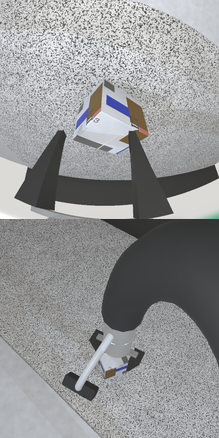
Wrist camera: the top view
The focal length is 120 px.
From the lens, the box at 109,119 is about 4.7 inches away.
Relative to the camera, pixel 79,31 sits at a depth of 4.5 inches.
From the lens, pixel 19,82 is about 6.1 inches away.
Pixel 34,39 sits 4.4 inches from the camera.
Looking at pixel 36,67 and pixel 73,152, the one further back is pixel 73,152.
Of pixel 180,147 and pixel 23,17, the one nearer the lens is pixel 23,17.
The 3D distance between the box at 109,119 and pixel 180,147 comes to 13.1 inches.
The real-world distance between pixel 73,152 and pixel 23,17 is approximately 12.9 inches.
